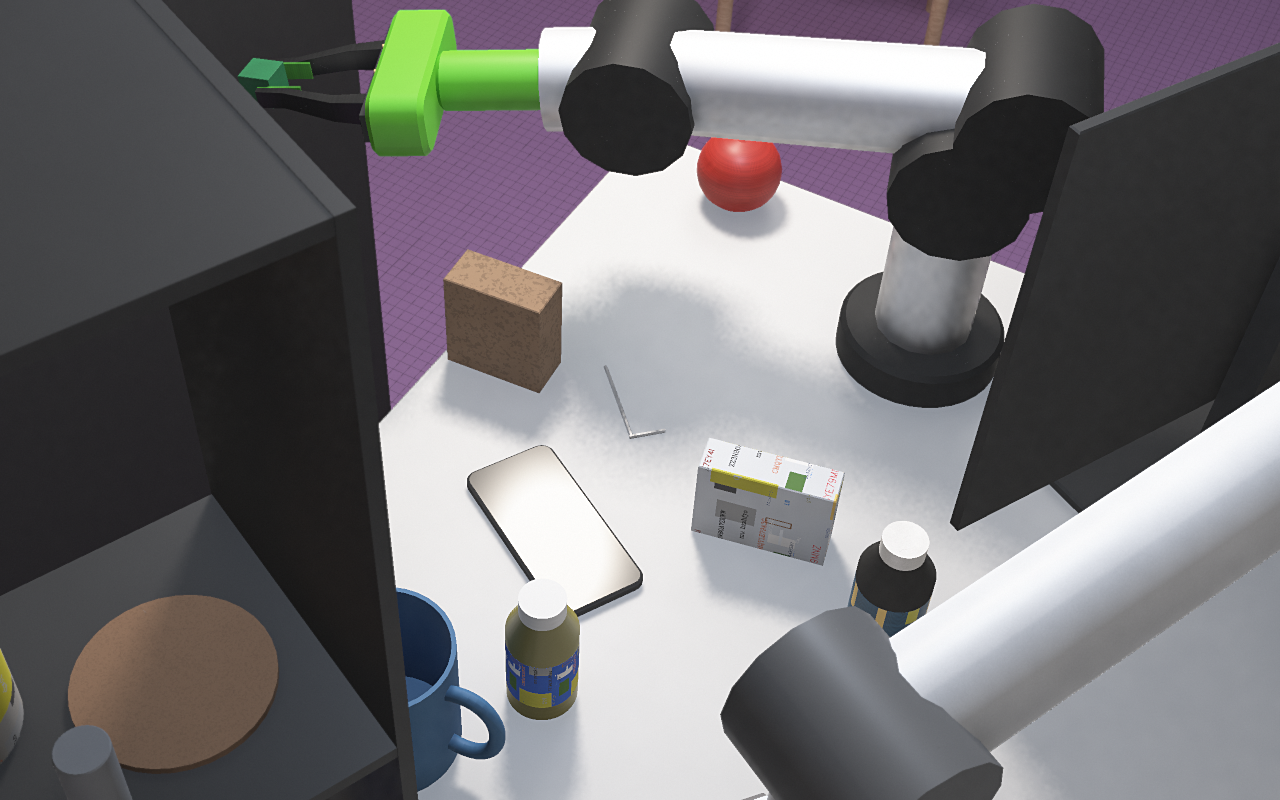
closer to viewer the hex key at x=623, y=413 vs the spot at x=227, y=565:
the spot at x=227, y=565
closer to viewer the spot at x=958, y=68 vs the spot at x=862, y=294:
the spot at x=958, y=68
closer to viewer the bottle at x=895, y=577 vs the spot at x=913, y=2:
the bottle at x=895, y=577
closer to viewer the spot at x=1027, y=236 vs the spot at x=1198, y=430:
the spot at x=1198, y=430
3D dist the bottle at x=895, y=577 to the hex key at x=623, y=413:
0.284 m
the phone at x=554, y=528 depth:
1.141 m
